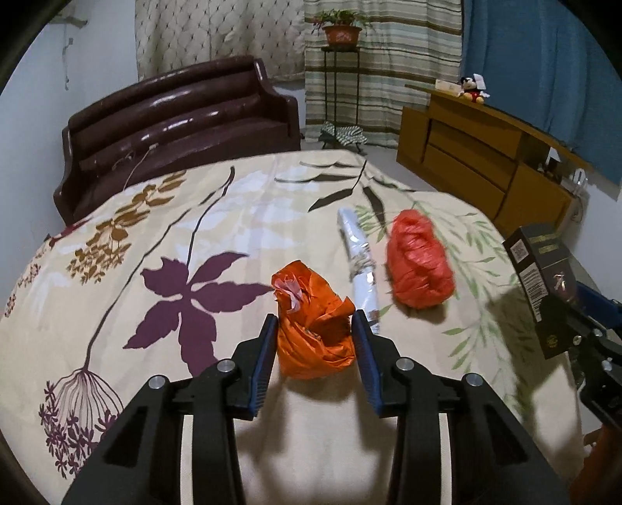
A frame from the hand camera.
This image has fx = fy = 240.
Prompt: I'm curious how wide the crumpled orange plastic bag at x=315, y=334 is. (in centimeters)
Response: 3.3 cm

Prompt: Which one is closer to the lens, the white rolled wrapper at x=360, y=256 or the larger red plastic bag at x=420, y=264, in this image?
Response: The larger red plastic bag

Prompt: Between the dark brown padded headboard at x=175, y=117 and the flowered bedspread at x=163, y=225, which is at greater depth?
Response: The dark brown padded headboard

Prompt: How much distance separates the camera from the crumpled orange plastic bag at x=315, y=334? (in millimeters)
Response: 102 mm

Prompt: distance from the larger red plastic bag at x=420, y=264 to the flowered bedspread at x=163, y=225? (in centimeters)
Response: 26.9 cm

